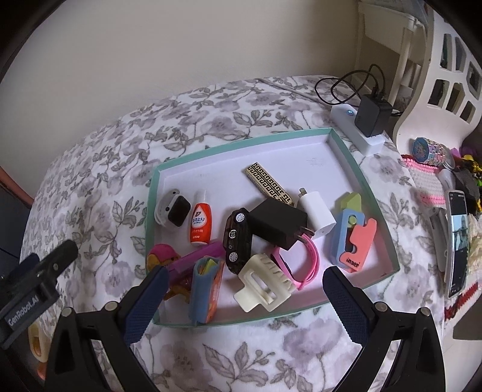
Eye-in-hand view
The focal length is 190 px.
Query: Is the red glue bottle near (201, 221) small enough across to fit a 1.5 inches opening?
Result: yes
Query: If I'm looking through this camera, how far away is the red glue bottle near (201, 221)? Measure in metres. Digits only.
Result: 0.221
